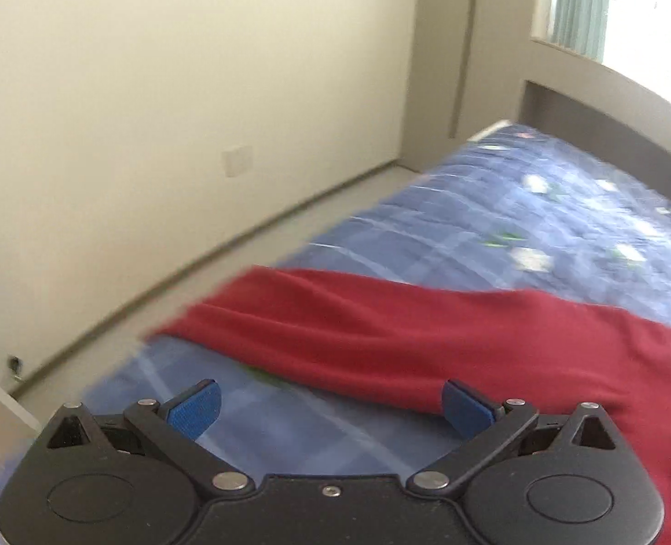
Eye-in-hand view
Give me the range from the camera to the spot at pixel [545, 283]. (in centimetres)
Around 31.2 centimetres.
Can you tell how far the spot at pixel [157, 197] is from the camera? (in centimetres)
Somewhere near 87.0 centimetres.
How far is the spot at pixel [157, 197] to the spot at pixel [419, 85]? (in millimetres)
approx 1280 millimetres
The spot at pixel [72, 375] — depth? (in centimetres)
Somewhere near 76.1 centimetres.
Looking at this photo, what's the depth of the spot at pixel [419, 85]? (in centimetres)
145.2 centimetres or so.
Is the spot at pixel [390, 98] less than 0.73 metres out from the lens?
No
